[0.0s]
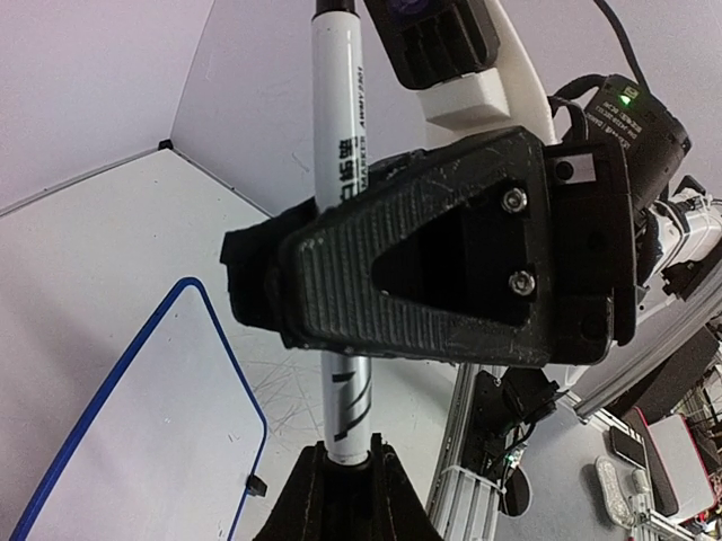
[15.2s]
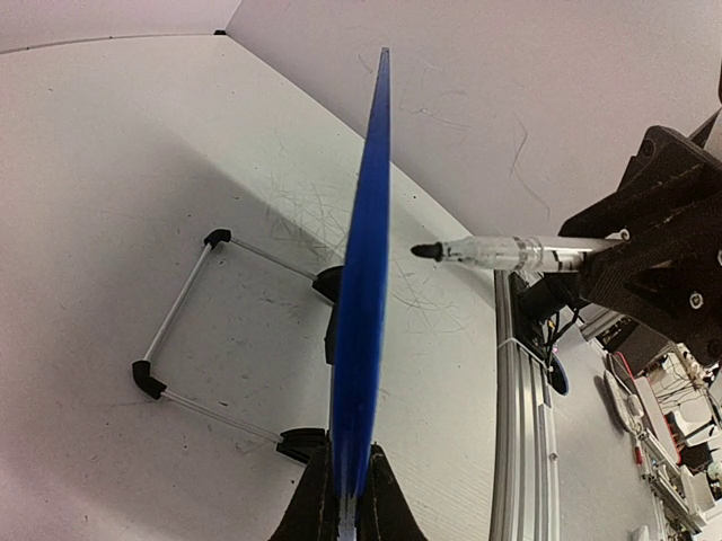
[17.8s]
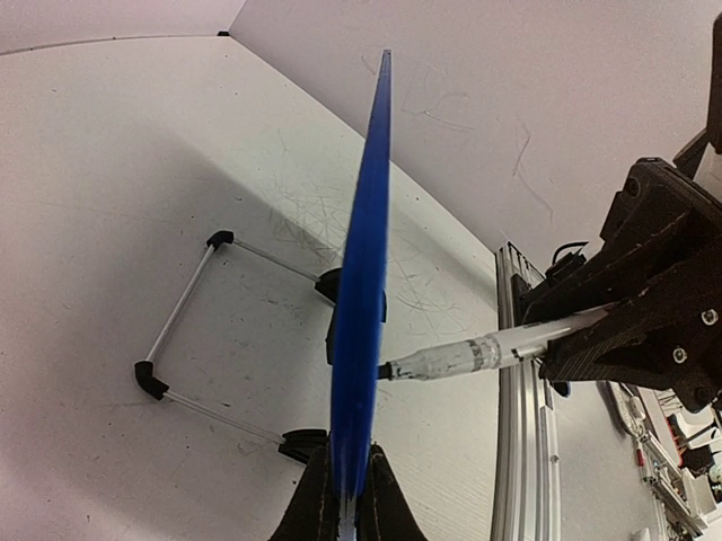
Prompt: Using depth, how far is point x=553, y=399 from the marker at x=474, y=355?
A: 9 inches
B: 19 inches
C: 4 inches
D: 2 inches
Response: B

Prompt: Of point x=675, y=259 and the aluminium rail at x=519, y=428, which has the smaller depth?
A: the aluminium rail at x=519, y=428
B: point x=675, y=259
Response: B

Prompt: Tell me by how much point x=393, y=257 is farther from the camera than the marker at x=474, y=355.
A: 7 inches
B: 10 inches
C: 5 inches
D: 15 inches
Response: D

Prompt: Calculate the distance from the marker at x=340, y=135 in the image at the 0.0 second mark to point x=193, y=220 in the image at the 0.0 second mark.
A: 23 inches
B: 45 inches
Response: A

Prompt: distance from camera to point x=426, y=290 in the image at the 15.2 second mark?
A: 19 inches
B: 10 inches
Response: A

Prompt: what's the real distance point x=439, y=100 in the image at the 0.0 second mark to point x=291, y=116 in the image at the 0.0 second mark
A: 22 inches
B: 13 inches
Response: A

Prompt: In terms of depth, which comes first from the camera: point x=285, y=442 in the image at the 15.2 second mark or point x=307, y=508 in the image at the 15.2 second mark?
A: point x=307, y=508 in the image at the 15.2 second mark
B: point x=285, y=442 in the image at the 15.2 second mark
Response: A

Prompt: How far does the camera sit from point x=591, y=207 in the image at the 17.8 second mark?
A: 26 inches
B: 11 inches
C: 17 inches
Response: A

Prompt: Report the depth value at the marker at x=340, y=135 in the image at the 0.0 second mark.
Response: 3 inches

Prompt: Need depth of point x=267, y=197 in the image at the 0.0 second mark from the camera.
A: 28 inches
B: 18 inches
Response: A

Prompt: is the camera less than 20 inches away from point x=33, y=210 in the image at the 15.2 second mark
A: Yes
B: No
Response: A

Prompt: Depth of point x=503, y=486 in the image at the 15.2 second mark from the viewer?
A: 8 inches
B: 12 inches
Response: B

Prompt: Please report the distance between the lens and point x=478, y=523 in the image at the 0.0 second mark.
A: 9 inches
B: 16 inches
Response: B

